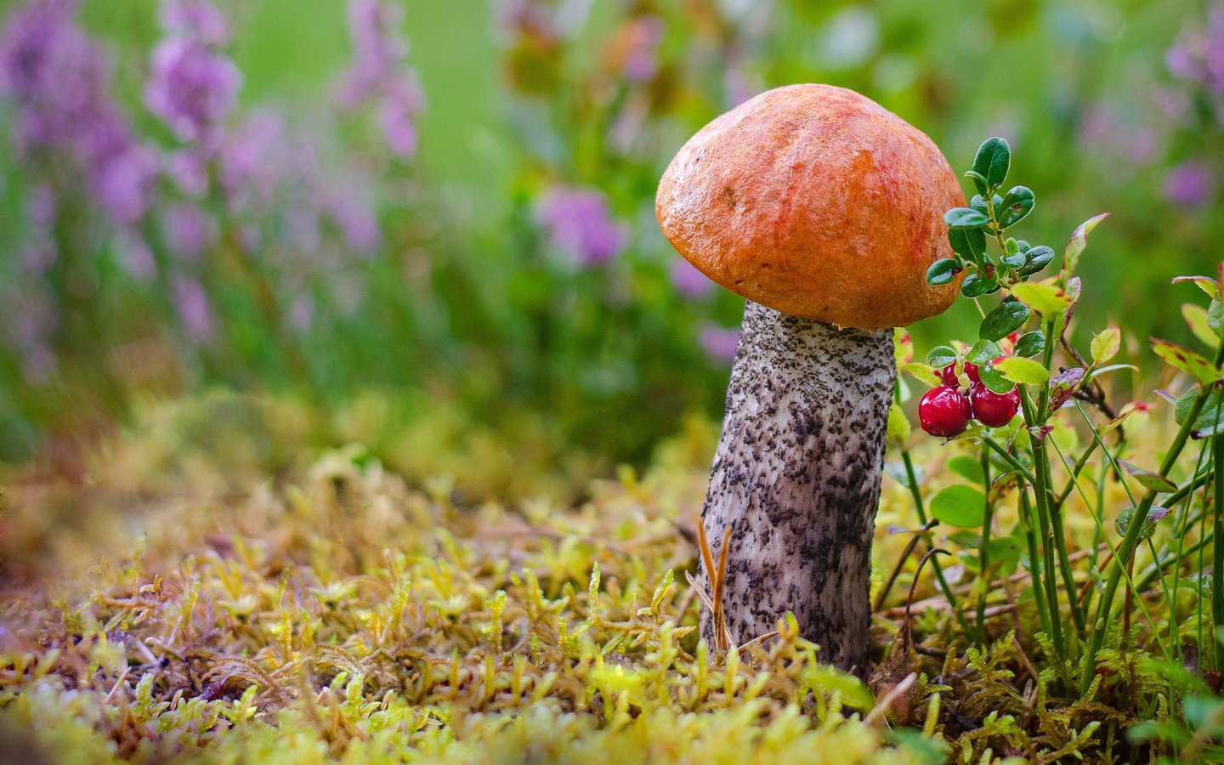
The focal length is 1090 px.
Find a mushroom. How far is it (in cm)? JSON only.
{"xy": [808, 339], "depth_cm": 20.5}
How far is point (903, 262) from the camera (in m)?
0.186
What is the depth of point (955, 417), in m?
0.182
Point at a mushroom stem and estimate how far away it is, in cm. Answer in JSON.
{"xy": [801, 481], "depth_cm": 21.0}
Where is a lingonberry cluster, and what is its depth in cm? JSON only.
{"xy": [965, 403], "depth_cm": 18.2}
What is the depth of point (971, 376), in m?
0.188
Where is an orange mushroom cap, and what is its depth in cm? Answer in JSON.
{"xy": [814, 207], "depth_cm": 18.4}
